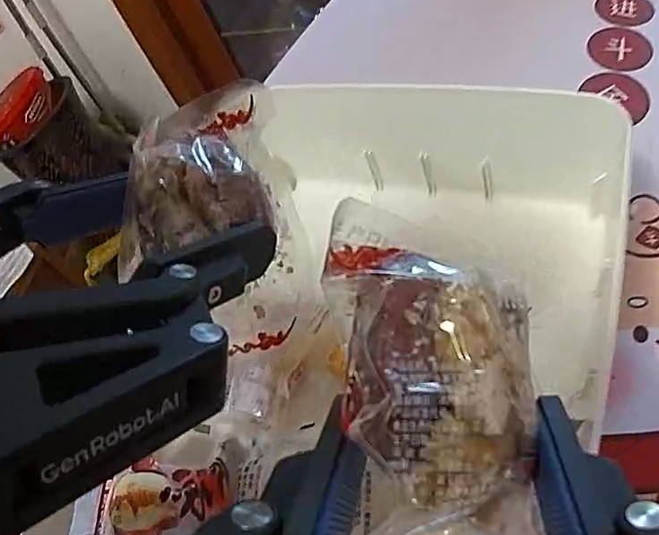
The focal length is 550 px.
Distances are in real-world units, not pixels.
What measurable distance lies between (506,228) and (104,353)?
10.49 inches

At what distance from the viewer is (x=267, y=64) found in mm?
1177

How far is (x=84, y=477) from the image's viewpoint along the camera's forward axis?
0.086 meters

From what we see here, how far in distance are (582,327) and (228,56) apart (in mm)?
1105

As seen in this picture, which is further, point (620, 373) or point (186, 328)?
point (620, 373)

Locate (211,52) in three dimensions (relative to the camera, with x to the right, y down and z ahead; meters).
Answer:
(-0.286, -0.483, 1.176)

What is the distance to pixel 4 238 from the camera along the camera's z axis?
0.502 ft

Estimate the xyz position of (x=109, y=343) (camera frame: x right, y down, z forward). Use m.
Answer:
(-0.044, 0.015, 0.103)

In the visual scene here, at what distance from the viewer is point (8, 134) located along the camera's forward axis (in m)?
1.046

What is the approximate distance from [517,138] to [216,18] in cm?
101.5

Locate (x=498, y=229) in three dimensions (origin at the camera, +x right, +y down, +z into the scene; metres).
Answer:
(0.101, -0.023, 0.319)

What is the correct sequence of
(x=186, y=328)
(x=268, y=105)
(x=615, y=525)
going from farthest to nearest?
(x=268, y=105), (x=186, y=328), (x=615, y=525)

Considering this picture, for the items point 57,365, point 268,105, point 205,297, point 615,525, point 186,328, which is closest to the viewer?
point 615,525

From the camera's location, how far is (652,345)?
25.0cm

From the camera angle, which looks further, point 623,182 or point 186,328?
point 623,182

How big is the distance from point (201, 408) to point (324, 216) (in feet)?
0.880

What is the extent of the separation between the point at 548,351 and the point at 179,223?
0.198m

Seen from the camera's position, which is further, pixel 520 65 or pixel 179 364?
pixel 520 65

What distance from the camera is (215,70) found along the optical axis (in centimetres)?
122.4

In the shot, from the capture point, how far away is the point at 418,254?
0.374ft

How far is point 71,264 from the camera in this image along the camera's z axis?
1225 mm

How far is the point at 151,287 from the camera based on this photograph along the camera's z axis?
0.125 m

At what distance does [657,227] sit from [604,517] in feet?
0.880
